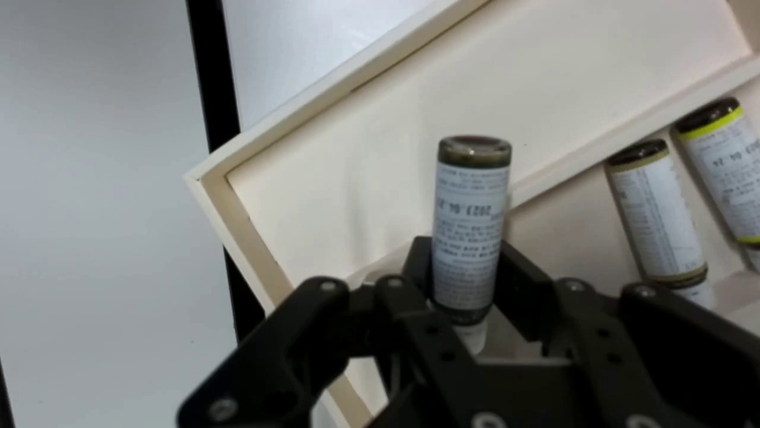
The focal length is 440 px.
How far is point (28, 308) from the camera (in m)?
0.259
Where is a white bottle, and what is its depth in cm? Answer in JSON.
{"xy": [472, 232], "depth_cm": 14.1}
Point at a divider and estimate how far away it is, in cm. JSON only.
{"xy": [593, 153], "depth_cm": 18.5}
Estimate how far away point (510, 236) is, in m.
0.217
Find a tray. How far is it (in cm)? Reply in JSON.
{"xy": [321, 197], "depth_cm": 22.6}
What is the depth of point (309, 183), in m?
0.226
